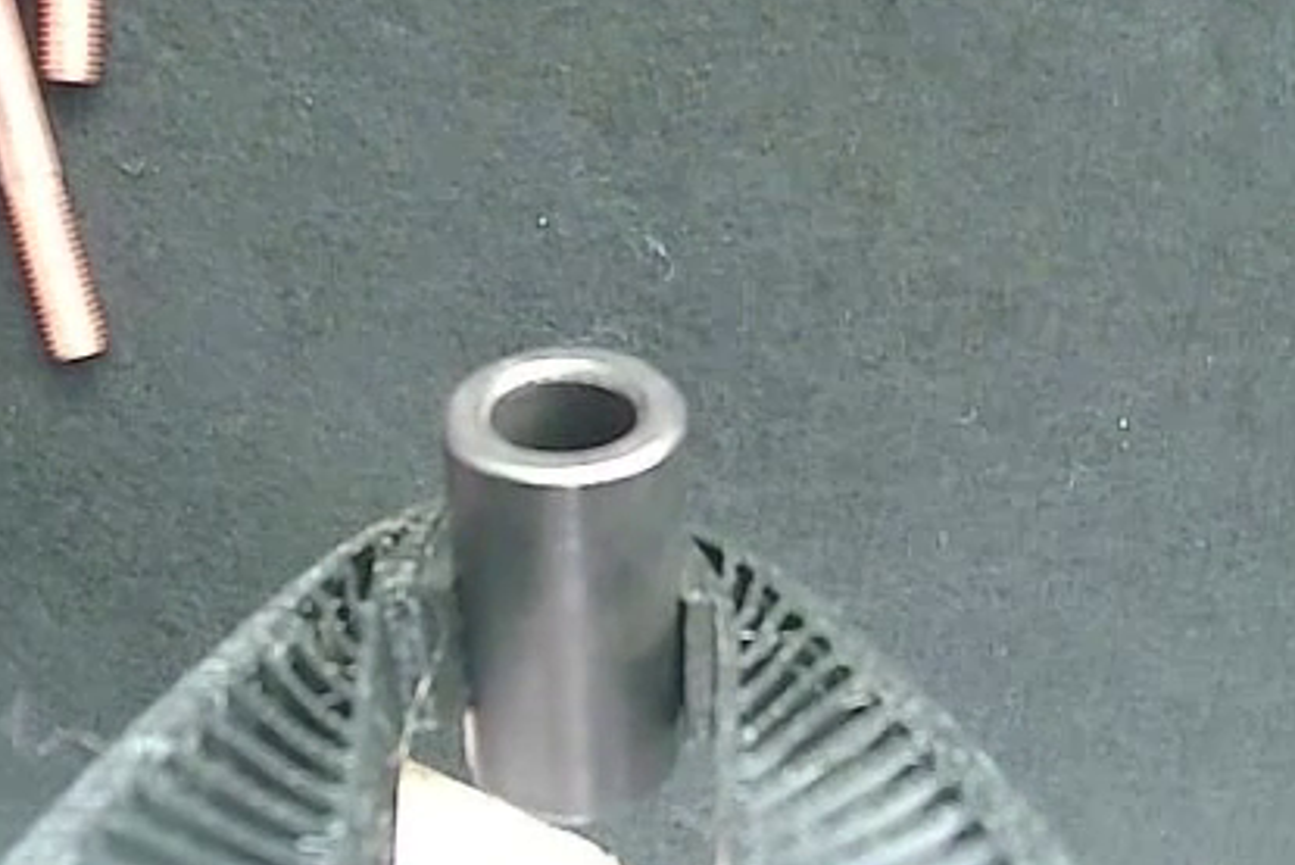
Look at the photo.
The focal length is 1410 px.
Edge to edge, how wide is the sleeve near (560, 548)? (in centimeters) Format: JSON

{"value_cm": 1.9}

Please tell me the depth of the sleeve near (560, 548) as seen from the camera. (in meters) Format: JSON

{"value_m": 0.111}

